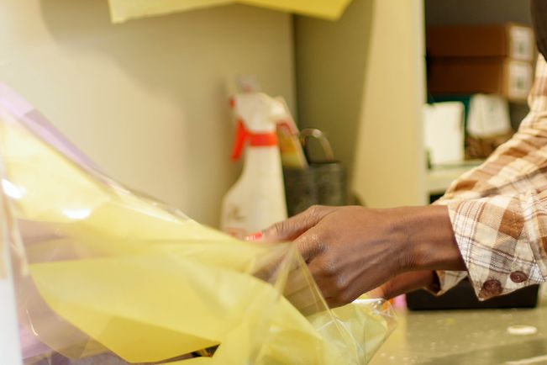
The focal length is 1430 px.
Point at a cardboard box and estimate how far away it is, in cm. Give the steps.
Pixel: (482, 41)
Edges: (426, 40), (534, 42)
Span in pixels = √((534 - 426)² + (42 - 40)²) = 108 px
Physical span ≈ 21.2 cm
Depth = focal length × physical span / span in pixels = 1430 × 21.2 / 108 = 280.7 cm
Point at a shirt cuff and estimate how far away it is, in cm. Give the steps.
Pixel: (495, 245)
Edges: (475, 198), (513, 291)
Span in pixels = √((513 - 475)² + (291 - 198)²) = 100 px
Physical span ≈ 12.0 cm
Depth = focal length × physical span / span in pixels = 1430 × 12.0 / 100 = 171.6 cm
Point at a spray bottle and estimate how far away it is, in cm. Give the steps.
Pixel: (257, 167)
Edges: (248, 235), (260, 92)
Span in pixels = √((260 - 248)² + (235 - 92)²) = 144 px
Physical span ≈ 23.9 cm
Depth = focal length × physical span / span in pixels = 1430 × 23.9 / 144 = 237.3 cm
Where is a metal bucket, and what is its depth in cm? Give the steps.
Pixel: (316, 178)
Edges: (310, 206), (323, 133)
Span in pixels = √((323 - 310)² + (206 - 133)²) = 74 px
Physical span ≈ 13.0 cm
Depth = focal length × physical span / span in pixels = 1430 × 13.0 / 74 = 251.2 cm
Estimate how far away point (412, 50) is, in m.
2.46
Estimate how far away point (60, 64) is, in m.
2.14
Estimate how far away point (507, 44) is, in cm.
275.1
